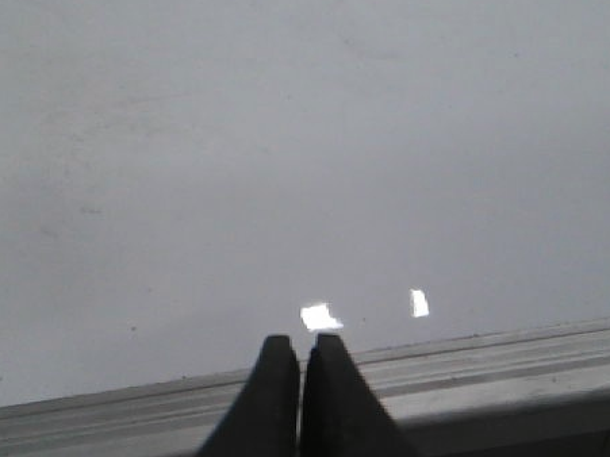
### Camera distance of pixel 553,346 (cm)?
The depth is 17.9 centimetres.

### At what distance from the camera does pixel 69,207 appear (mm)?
Looks like 174 millimetres.

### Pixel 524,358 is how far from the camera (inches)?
It's roughly 7.0 inches from the lens.

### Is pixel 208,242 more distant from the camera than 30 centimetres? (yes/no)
no

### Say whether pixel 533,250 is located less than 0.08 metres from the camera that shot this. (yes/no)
no

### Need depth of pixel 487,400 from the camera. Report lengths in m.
Estimated at 0.176 metres.

